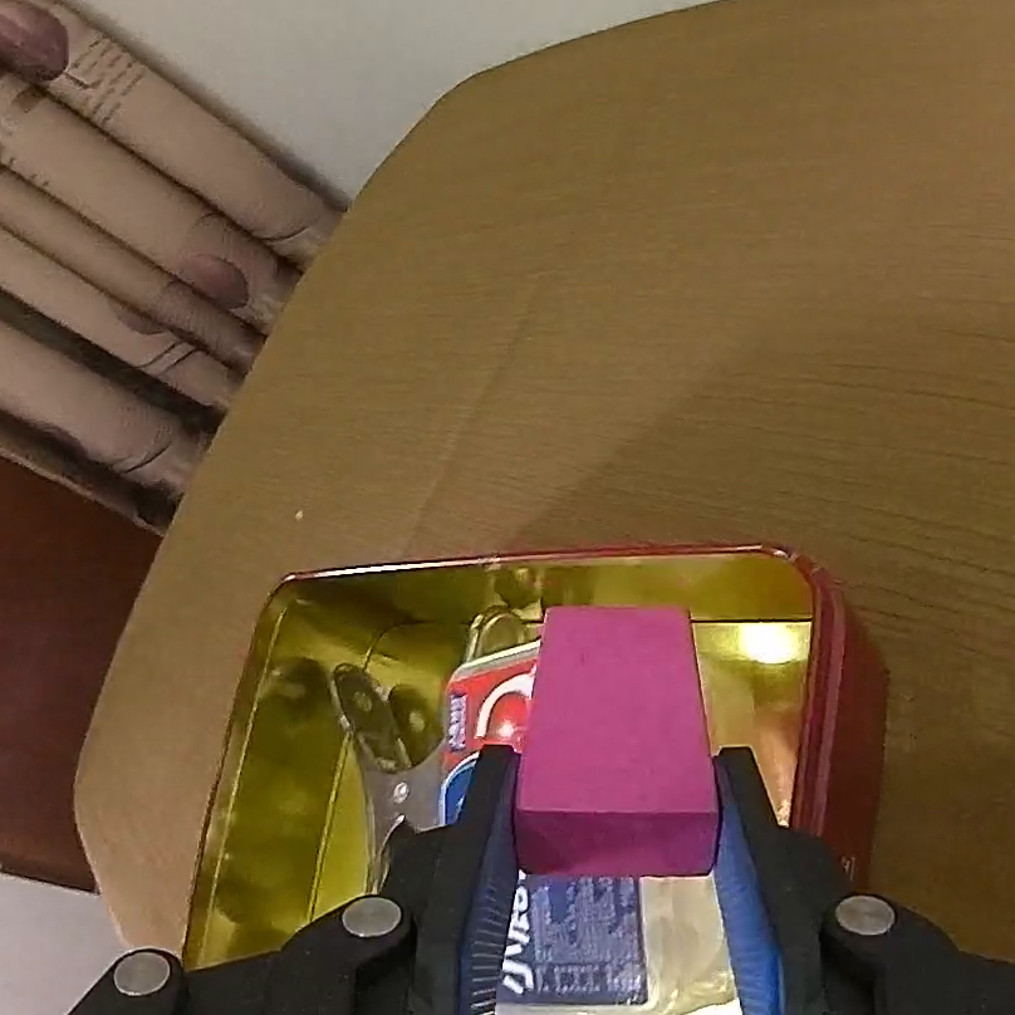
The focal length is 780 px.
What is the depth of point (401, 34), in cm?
44.7
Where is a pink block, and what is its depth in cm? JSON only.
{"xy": [613, 753], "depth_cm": 11.5}
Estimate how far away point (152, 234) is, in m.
0.606
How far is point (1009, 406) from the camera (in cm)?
17.9
